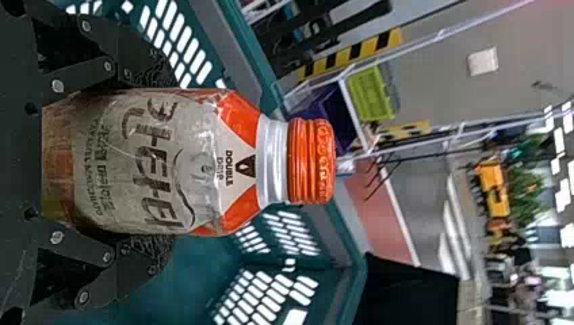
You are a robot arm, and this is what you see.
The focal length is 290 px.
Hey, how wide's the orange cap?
Roughly 21 millimetres

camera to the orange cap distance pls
Roughly 125 millimetres

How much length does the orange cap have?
Roughly 37 millimetres

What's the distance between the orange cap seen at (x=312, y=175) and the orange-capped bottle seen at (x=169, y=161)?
Roughly 58 millimetres

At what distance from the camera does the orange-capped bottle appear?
Roughly 116 millimetres

